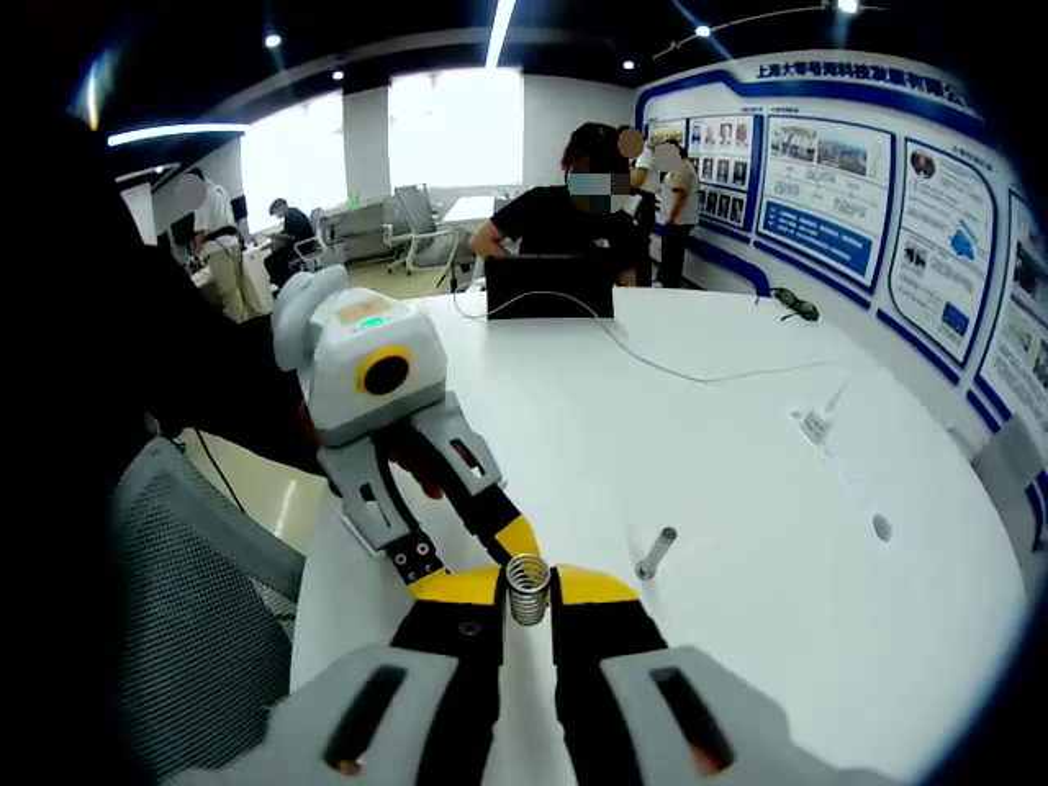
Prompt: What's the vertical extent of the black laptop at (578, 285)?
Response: 10.3 cm

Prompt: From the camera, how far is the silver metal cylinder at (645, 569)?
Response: 22.7 cm

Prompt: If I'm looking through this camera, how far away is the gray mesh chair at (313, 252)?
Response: 307.6 cm

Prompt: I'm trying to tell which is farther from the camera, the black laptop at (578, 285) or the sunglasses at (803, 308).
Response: the sunglasses

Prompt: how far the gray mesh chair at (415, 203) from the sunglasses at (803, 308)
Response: 233.9 cm

